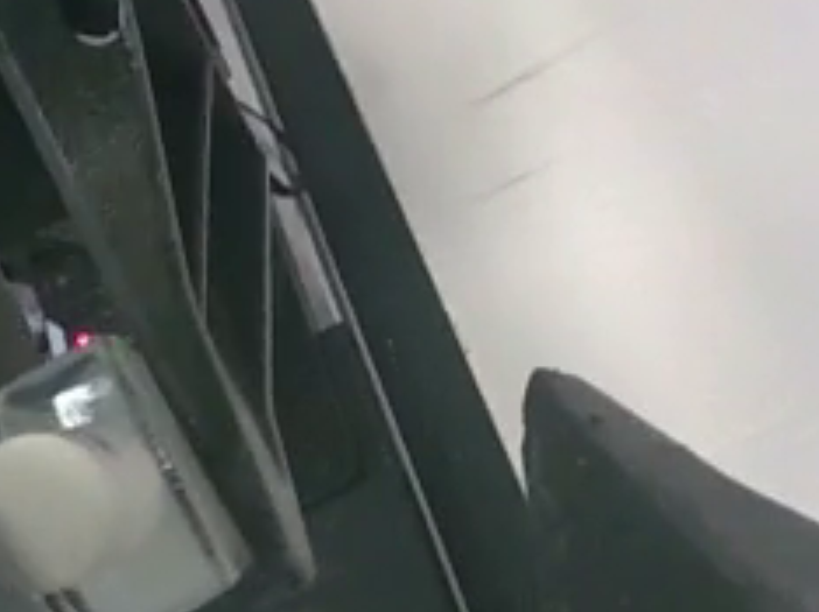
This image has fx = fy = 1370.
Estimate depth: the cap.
0.147 m.
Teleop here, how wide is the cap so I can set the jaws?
0.015 m.
